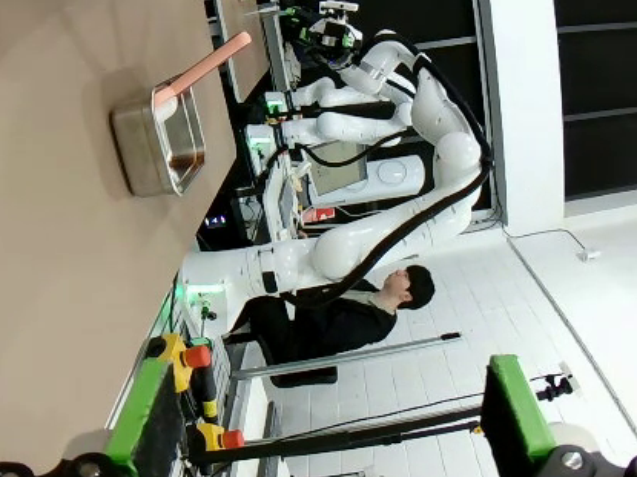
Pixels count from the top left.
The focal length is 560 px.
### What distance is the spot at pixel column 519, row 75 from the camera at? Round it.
452 cm.

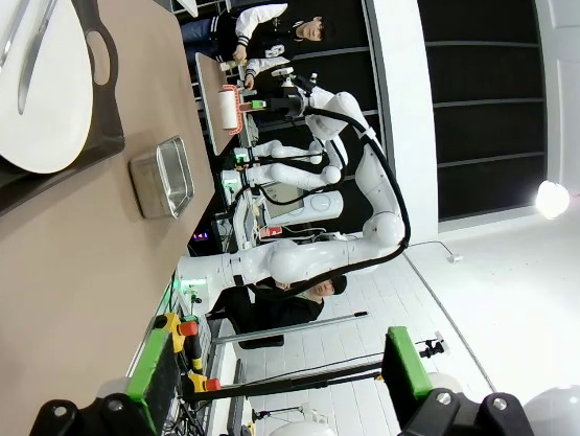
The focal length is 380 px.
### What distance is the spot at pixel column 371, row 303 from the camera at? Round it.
403 cm.

